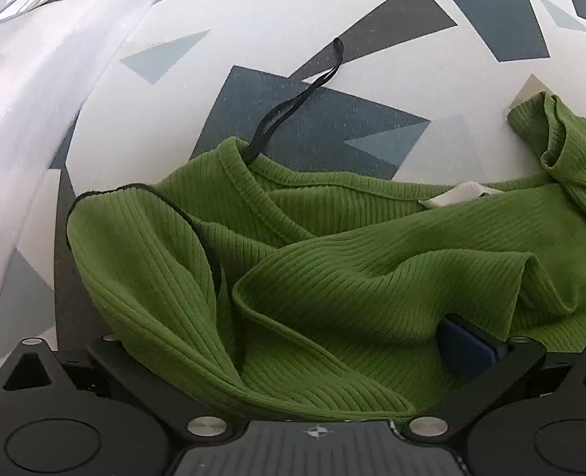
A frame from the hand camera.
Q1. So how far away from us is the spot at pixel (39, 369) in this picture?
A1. 7.6 cm

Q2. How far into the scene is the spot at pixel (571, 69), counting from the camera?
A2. 21.2 cm

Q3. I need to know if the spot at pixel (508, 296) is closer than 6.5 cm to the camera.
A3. nope

